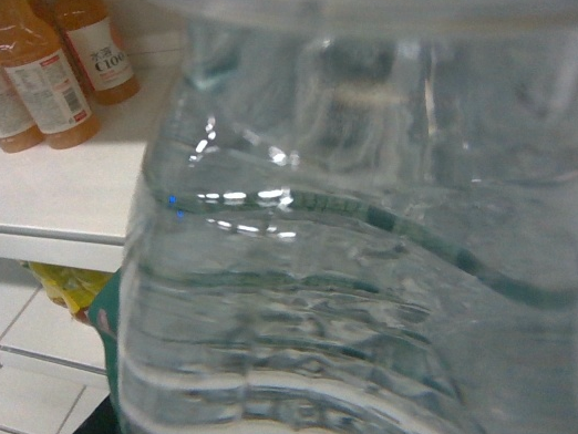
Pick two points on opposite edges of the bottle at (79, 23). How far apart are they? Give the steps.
Actual span ≈ 5.7 cm
Opposite edges: (63, 31), (107, 11)
Apparent span = √((107 - 63)² + (31 - 11)²) = 48 px
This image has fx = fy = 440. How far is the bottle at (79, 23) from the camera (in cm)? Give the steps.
Distance from the camera = focal length × actual span / apparent span = 440 × 5.7 / 48 = 52.2 cm
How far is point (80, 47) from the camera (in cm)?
54.5
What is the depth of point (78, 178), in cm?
46.9
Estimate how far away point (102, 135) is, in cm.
53.1
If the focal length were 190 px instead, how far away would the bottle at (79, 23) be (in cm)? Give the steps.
Distance from the camera = focal length × actual span / apparent span = 190 × 5.7 / 48 = 22.6 cm
